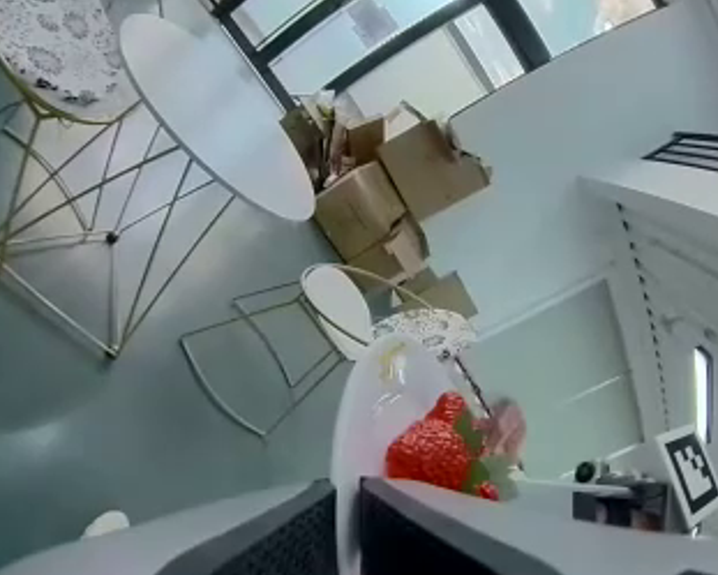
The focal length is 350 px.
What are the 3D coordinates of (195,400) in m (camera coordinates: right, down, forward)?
(-0.507, 0.347, 0.981)

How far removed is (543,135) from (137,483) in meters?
4.115

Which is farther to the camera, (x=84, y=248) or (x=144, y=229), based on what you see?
(x=144, y=229)

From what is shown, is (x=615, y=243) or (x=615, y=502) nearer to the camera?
(x=615, y=502)

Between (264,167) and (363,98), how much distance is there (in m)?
3.484

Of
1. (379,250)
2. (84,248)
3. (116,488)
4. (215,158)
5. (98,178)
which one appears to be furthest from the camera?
(379,250)

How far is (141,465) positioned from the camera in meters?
0.723

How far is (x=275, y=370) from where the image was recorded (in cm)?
141.0

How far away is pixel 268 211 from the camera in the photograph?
1.747ft

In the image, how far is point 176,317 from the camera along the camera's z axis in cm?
108.7

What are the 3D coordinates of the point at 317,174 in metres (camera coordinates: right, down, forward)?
(-0.357, -0.991, 2.975)

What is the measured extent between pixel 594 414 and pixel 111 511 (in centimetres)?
579.6

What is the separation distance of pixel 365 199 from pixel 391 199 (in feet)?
1.447

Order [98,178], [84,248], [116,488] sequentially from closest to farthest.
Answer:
1. [116,488]
2. [84,248]
3. [98,178]

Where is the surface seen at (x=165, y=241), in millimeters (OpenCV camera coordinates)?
(-727, -182, 1208)

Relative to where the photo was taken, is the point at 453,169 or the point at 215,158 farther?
the point at 453,169

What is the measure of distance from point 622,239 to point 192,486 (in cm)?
454.5

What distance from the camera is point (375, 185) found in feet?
9.612

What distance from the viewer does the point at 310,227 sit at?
2654mm

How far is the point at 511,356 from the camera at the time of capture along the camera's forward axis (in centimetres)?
428.1

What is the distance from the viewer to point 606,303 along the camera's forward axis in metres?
3.846

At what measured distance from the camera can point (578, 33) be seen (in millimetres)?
2986

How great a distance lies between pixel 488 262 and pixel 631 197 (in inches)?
64.49
